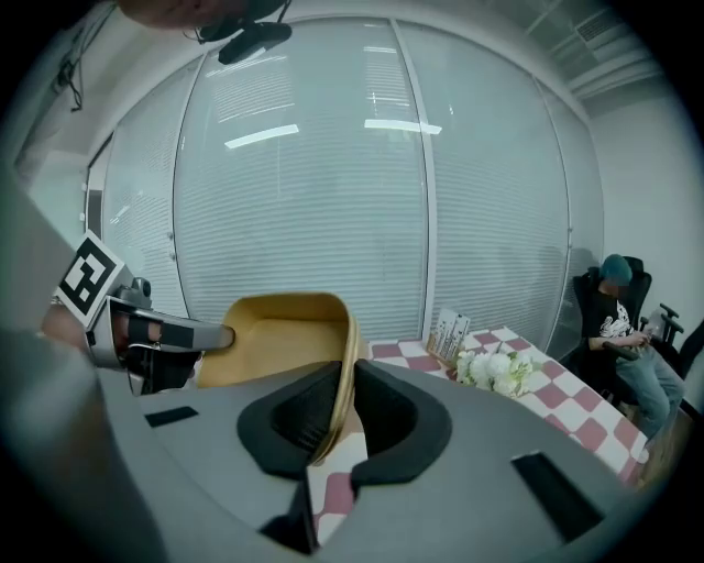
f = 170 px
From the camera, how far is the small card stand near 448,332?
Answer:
0.396 meters
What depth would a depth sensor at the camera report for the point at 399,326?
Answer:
0.648 meters
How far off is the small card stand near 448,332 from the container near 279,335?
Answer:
0.419 meters
